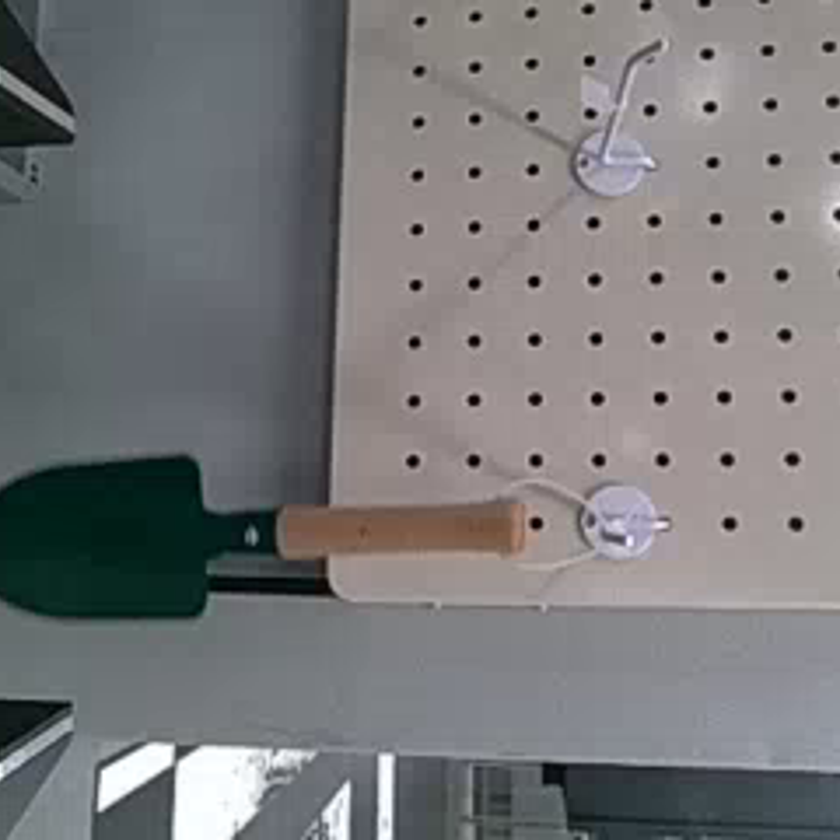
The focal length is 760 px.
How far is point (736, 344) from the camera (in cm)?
35.2
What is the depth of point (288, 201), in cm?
41.7
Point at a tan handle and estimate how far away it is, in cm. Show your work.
Pixel: (481, 530)
Edges: (277, 532), (522, 528)
Size in pixels = sqrt((522 - 277)^2 + (532 - 528)^2) = 245 px
Real size ≈ 8.9 cm
Distance from the camera = focal length * real size / size in pixels = 760 * 8.9 / 245 = 27.6 cm
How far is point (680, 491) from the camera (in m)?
0.345
